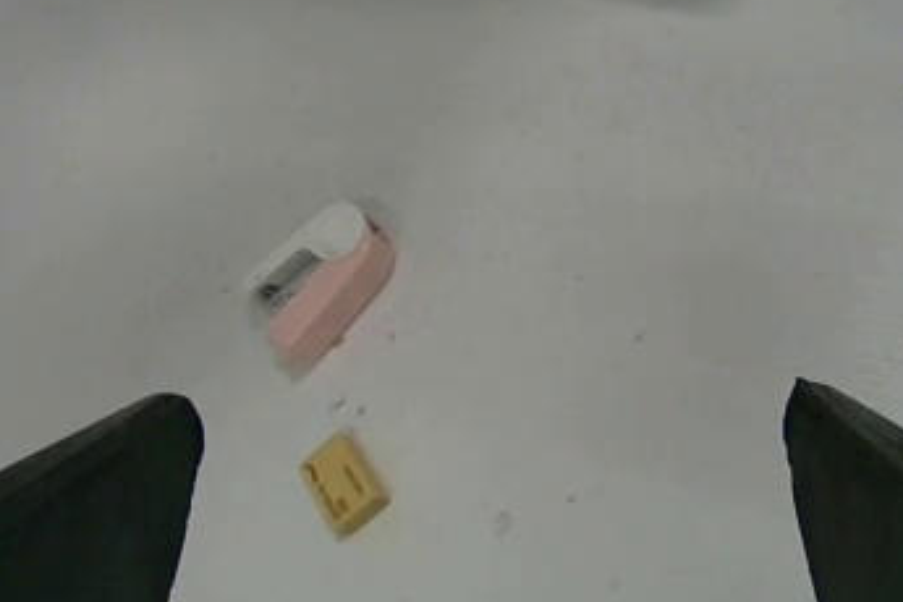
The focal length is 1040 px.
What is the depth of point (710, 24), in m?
0.42
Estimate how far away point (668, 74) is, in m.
0.42
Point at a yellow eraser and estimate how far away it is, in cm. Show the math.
Location: (344, 482)
Endpoints: (320, 449), (367, 521)
Span in pixels = √((367 − 320)² + (521 − 449)²) = 86 px
True span ≈ 3.4 cm
Depth = focal length × true span ÷ span in pixels = 1040 × 3.4 ÷ 86 = 41.1 cm
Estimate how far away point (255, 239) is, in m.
0.47
